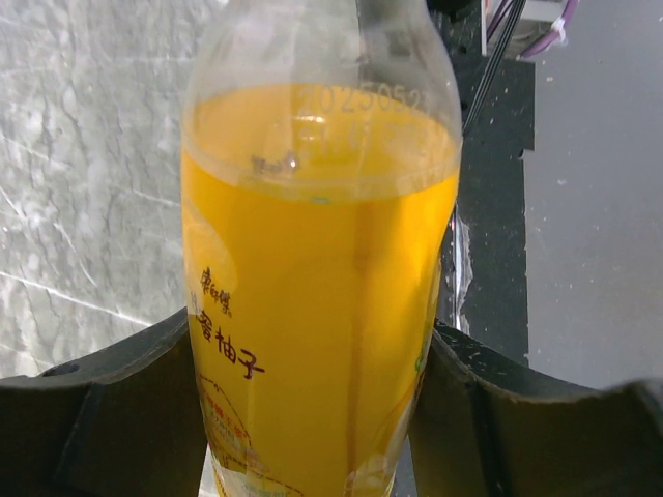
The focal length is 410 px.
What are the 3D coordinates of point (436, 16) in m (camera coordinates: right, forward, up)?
(0.073, 0.276, 0.161)

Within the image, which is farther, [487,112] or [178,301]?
[487,112]

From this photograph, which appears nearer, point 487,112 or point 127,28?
point 127,28

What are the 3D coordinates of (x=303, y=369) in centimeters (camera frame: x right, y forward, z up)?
(-0.5, 7.9, -2.3)

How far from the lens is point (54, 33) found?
0.252 meters

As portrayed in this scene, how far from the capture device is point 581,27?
0.992 feet

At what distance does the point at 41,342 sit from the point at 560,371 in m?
0.344

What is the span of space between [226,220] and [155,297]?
198 mm

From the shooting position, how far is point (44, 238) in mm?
246

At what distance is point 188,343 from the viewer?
0.099 metres

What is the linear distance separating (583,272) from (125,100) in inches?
13.26

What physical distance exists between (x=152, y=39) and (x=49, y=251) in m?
0.149

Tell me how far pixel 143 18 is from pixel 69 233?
147 millimetres

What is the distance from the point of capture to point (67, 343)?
9.64 inches

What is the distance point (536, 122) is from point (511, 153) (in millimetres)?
32

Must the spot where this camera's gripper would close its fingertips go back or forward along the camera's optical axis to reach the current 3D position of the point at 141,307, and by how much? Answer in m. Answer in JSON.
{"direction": "forward", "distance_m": 0.103}

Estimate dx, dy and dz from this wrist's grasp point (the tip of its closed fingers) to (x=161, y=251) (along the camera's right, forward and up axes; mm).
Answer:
(-101, 106, 18)

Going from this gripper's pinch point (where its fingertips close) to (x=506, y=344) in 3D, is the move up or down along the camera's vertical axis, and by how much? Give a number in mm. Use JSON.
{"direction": "down", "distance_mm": 47}

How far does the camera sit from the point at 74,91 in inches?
9.93

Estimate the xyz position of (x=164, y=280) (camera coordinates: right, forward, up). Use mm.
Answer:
(-105, 255, -18)

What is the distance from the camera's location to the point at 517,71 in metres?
0.293

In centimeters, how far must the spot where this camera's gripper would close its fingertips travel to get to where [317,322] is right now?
7.1

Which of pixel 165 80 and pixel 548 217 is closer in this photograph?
pixel 165 80

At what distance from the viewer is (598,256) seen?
29.6 cm

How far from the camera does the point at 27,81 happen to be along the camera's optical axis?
0.249 m
